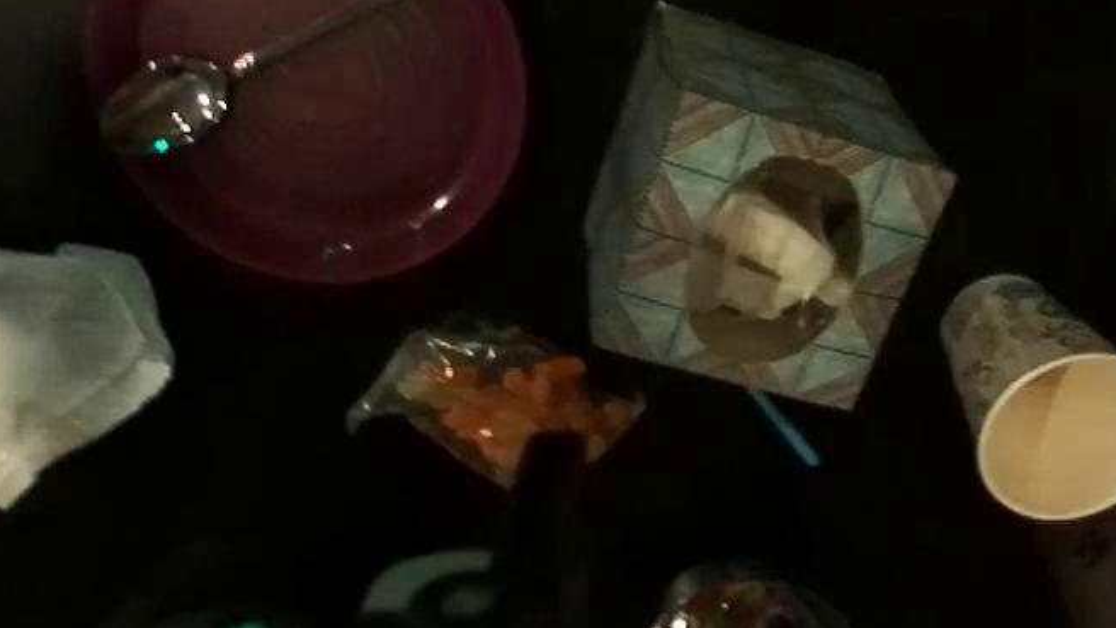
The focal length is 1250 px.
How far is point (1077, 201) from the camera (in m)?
0.631
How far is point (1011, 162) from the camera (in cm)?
61.8
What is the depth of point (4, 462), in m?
0.629
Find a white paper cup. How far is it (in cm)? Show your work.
Location: (1067, 404)
Endpoints: (982, 479), (1094, 332)
Span in the image = √((1094 − 982)² + (479 − 332)²) = 185 px
Actual span ≈ 8.3 cm
Distance = focal length × actual span / span in the image = 1250 × 8.3 / 185 = 56.1 cm
